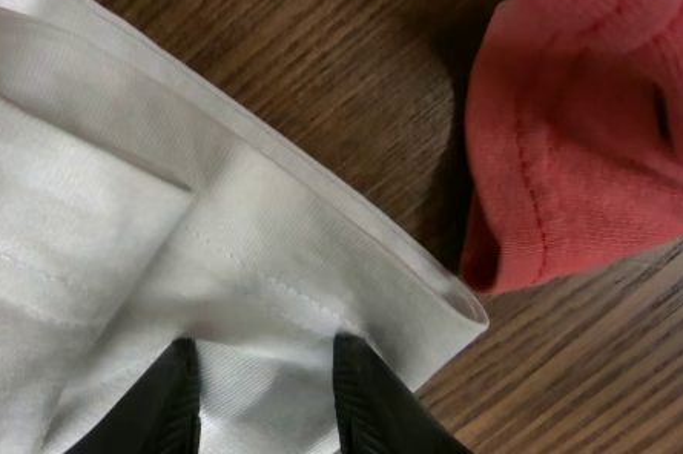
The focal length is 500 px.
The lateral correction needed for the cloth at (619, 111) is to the right.
